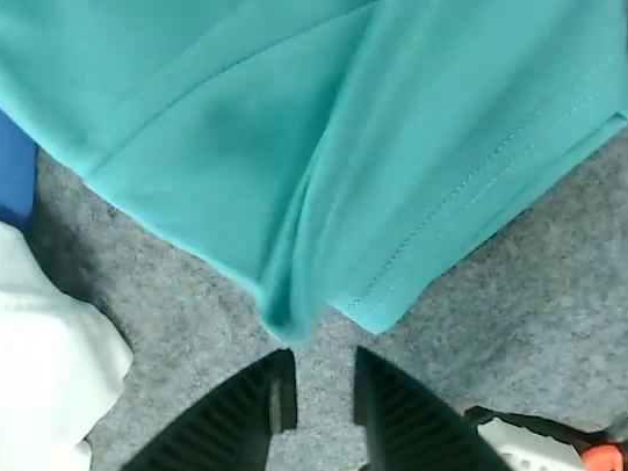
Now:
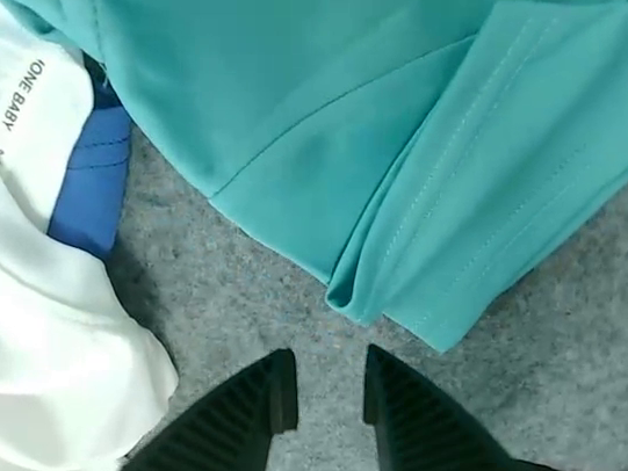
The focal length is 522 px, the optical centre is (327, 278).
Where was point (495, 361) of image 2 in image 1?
[483, 313]
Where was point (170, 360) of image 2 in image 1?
[119, 336]
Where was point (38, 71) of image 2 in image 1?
out of view
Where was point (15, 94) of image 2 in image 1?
out of view
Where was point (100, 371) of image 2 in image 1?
[31, 358]
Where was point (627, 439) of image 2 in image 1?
[623, 384]
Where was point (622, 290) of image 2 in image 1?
[624, 228]
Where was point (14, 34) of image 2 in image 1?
out of view
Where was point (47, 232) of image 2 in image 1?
out of view
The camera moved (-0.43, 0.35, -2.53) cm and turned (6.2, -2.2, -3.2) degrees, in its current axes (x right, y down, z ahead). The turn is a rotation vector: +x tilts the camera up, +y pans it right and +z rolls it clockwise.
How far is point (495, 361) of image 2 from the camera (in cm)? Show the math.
Match in image 1: (483, 313)
Lens distortion: small
Corrected for the turn = (483, 313) rotated by (-6.2, 2.2, 3.2) degrees = (504, 381)
Shift in y = 381 - 361 = 20 px
Pixels from centre = 381 - 278 = 103 px
Depth = (focal length * move down - pixels from centre * move ahead) / shift = (522 * 0.35 - 103 * (-2.53)) / 20 = (182.7 - (-260.59)) / 20 = 443.29 / 20 = 22.2 cm
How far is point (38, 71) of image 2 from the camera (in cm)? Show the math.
Match in image 1: out of view, so can't triangulate
Estimated depth ≈ 15.4 cm
